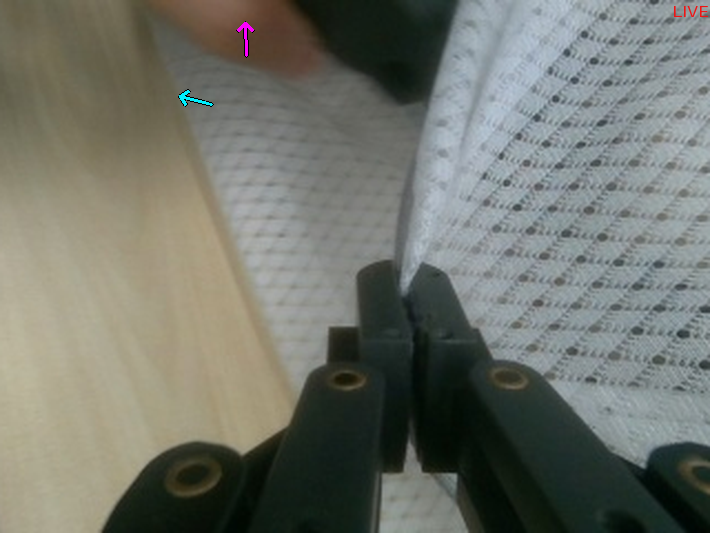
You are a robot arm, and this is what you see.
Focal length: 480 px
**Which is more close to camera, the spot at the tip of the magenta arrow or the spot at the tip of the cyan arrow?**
the spot at the tip of the magenta arrow

